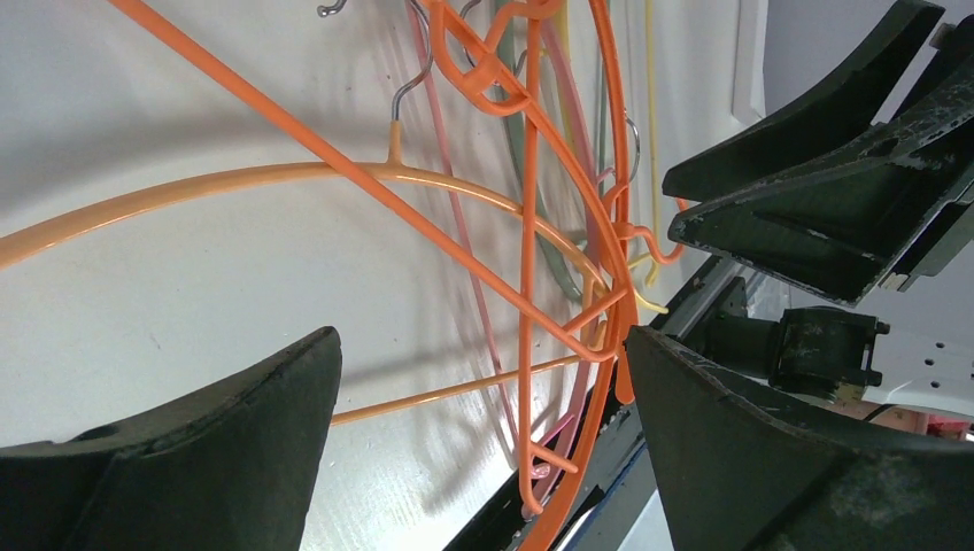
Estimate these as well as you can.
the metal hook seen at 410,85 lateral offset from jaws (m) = 0.03 to the left
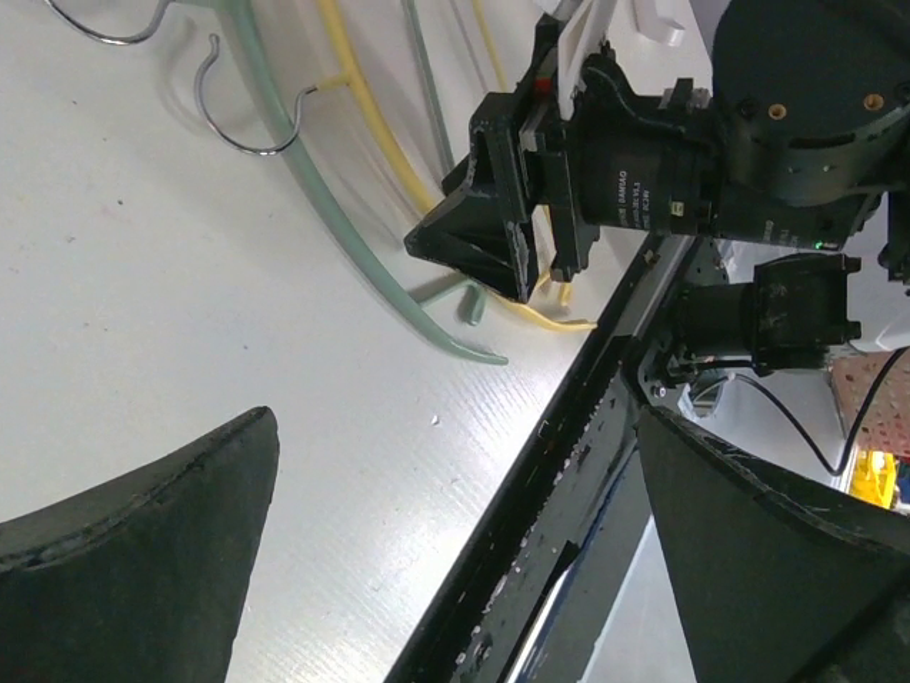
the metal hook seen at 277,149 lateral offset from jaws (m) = 0.09 to the left
